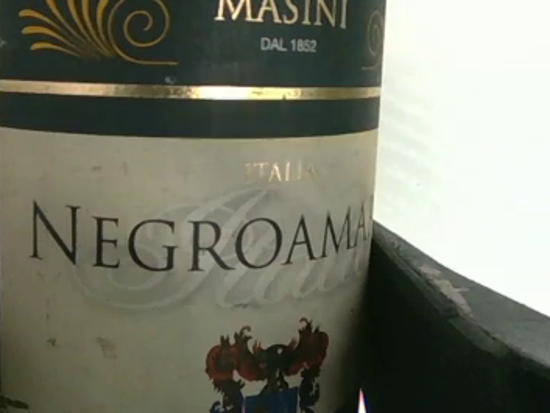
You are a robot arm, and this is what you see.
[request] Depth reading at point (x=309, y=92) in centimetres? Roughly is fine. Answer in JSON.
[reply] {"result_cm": 10}
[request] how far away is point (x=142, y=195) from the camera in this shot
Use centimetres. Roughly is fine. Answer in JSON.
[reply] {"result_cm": 9}
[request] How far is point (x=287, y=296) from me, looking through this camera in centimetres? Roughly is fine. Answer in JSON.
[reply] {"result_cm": 10}
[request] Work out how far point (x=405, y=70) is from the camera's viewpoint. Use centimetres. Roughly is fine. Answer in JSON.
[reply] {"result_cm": 20}
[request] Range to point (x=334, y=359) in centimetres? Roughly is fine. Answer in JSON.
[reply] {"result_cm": 11}
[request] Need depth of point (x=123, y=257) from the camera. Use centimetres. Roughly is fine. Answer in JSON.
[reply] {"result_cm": 9}
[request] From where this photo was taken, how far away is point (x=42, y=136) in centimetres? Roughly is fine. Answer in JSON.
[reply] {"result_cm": 9}
